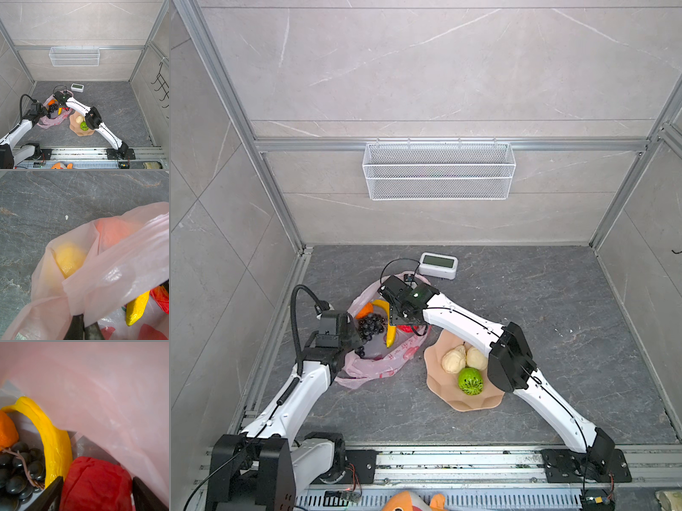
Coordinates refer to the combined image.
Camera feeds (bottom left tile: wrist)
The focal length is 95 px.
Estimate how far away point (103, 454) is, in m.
0.135
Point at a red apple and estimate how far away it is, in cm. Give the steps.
Position in the image: (96, 485)
Endpoints: (64, 483), (132, 483)
Size in the image = 132 - 64 = 68 px
Real size ~ 5.8 cm
Depth = focal length * real size / size in the image = 95 * 5.8 / 68 = 8.1 cm
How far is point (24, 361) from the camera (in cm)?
15.0
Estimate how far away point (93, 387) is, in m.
0.138
